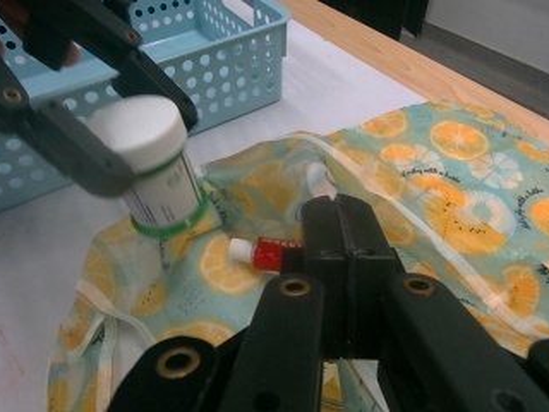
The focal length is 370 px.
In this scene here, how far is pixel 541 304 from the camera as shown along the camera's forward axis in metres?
0.21

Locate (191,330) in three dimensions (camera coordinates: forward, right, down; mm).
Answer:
(228, -50, 75)

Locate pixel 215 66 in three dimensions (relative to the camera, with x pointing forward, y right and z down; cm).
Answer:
(31.2, -4.8, -11.6)

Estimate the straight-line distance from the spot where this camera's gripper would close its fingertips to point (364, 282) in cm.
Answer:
3.4

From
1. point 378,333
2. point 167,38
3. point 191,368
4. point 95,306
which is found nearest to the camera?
point 191,368

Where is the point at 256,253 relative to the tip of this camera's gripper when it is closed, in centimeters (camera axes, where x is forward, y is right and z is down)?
(12.8, -2.8, 2.4)

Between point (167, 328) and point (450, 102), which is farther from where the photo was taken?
point (450, 102)

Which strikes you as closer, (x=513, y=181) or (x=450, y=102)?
(x=513, y=181)

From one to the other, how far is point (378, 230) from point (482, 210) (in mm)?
221

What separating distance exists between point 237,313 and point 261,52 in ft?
0.72

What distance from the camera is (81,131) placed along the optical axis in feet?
0.46

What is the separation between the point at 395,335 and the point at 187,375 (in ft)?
0.12

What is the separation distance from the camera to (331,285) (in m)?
0.08

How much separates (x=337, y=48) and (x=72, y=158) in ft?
1.26

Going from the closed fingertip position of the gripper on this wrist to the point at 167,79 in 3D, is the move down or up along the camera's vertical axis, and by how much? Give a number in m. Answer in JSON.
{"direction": "up", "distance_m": 0.066}

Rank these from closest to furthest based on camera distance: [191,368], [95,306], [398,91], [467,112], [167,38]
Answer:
[191,368], [95,306], [467,112], [398,91], [167,38]

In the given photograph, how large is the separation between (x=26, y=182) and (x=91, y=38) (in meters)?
0.17

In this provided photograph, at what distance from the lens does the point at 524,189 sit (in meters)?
0.28

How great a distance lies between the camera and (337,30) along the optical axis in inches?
20.35

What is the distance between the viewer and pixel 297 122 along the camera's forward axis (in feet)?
1.17

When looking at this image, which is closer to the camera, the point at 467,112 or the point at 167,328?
the point at 167,328

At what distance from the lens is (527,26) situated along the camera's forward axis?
1349 millimetres

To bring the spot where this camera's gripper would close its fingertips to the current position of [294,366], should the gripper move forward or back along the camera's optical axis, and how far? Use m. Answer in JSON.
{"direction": "back", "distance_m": 0.058}

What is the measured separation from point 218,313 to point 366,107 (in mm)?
248

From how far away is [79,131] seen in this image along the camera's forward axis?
0.455ft

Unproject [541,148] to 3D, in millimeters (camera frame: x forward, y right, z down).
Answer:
(328, 248, -54)

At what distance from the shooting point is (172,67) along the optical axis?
293 mm
